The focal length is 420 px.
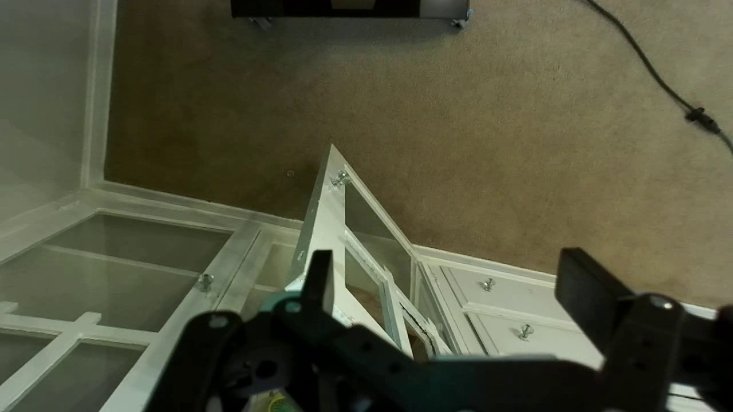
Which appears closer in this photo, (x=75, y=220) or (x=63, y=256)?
(x=63, y=256)

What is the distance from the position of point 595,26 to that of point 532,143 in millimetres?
343

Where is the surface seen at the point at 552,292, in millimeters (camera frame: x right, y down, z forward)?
(549, 249, 1256)

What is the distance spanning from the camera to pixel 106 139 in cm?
119.4

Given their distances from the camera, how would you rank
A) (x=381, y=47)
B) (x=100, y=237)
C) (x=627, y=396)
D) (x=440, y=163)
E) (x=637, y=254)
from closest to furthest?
(x=627, y=396) → (x=100, y=237) → (x=381, y=47) → (x=440, y=163) → (x=637, y=254)

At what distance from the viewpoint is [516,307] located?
3.590ft

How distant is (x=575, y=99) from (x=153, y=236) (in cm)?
120.9

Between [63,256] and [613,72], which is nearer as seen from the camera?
[63,256]

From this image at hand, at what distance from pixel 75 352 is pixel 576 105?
4.203 ft

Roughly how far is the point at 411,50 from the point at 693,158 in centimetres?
90.5

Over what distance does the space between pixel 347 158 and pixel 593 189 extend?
753 millimetres

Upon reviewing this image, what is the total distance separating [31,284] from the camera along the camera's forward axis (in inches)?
30.90

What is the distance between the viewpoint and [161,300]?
830 mm

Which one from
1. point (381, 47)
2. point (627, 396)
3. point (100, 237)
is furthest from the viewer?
point (381, 47)

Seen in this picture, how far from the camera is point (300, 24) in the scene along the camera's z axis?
1.11 meters

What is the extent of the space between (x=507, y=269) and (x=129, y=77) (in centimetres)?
123.4

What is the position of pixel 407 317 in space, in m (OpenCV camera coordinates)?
(0.058, 0.165, 0.634)

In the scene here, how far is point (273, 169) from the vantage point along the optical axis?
123.7 cm

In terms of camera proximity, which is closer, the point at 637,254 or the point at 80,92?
the point at 80,92

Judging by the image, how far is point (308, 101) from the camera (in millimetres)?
1174

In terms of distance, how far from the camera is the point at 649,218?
1.32 meters

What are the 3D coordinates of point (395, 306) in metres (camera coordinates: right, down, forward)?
(0.036, 0.133, 0.569)

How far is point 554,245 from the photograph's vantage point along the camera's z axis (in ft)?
4.41
